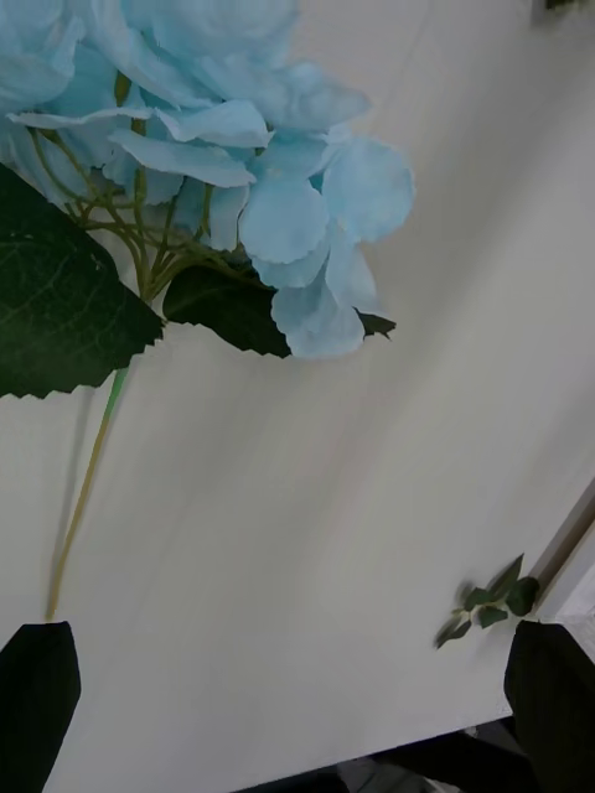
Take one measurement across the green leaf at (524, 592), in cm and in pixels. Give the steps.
Real span: about 4.4 cm
Edges: (514, 614), (532, 577)
Apparent span = sqrt((532 - 514)^2 + (614 - 577)^2) = 41 px
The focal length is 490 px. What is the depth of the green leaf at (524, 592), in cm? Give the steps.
Distance = focal length * real span / apparent span = 490 * 4.4 / 41 = 52.6 cm
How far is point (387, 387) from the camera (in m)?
0.298
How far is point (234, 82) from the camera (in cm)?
12.1
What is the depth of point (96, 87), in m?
0.120
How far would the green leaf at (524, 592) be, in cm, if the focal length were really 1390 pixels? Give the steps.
Distance = focal length * real span / apparent span = 1390 * 4.4 / 41 = 149.2 cm
